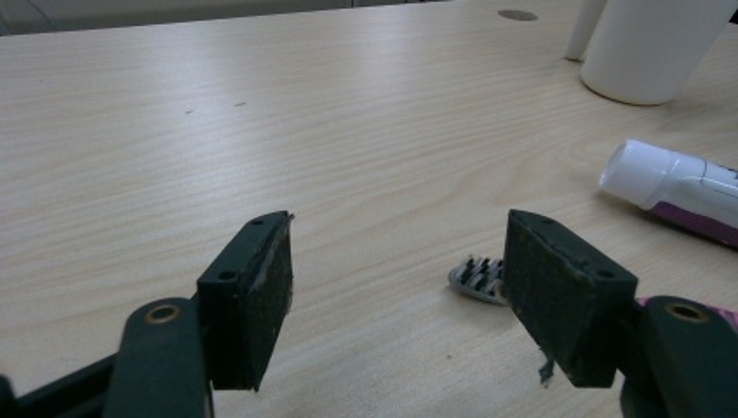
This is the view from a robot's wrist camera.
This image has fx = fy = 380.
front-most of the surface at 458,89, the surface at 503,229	the surface at 503,229
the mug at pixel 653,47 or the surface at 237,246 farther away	the mug at pixel 653,47
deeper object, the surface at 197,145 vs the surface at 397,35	the surface at 397,35
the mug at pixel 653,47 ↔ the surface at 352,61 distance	21.8 centimetres
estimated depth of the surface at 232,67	29.9 centimetres
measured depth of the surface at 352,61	32.0 centimetres
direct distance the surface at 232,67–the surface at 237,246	26.2 centimetres
